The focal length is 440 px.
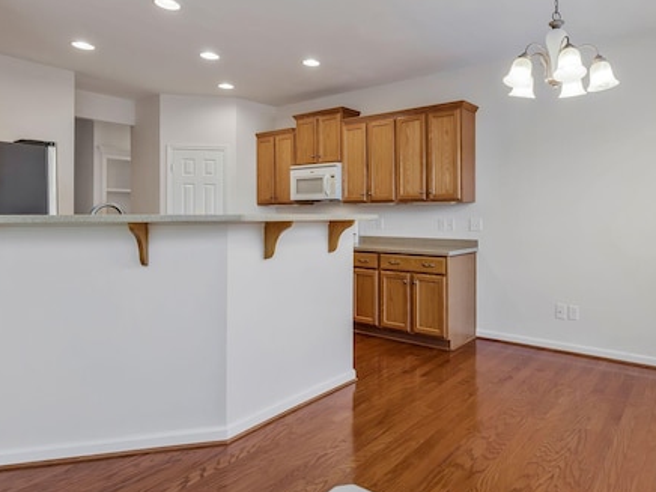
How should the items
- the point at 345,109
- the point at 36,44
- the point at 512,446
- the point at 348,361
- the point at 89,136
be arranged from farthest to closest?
the point at 89,136, the point at 345,109, the point at 36,44, the point at 348,361, the point at 512,446

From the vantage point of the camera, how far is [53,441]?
7.48ft

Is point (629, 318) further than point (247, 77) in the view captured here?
No

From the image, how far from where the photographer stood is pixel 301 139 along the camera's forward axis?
205 inches

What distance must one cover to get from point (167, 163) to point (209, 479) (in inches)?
169

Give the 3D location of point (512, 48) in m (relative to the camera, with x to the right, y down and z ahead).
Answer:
(1.59, -1.69, 3.52)

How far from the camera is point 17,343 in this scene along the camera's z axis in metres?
2.24

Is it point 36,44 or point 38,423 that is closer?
point 38,423

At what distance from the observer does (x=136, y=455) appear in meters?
2.30

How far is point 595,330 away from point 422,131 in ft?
7.64

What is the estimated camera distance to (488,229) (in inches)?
158

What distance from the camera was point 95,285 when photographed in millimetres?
2271

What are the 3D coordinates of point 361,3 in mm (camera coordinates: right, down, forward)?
(244, -1660, 2927)

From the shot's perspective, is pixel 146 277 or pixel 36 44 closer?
pixel 146 277

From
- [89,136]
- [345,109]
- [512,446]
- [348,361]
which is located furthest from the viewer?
[89,136]

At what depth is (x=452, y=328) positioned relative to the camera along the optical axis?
3761mm

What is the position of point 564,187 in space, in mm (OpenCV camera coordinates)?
(2046, -505, 3514)

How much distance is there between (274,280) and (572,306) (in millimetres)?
2579

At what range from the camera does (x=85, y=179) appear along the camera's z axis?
643cm

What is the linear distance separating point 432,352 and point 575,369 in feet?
3.71

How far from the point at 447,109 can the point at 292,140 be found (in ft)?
6.99

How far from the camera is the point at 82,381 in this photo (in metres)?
2.29

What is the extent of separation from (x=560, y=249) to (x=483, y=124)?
137 cm
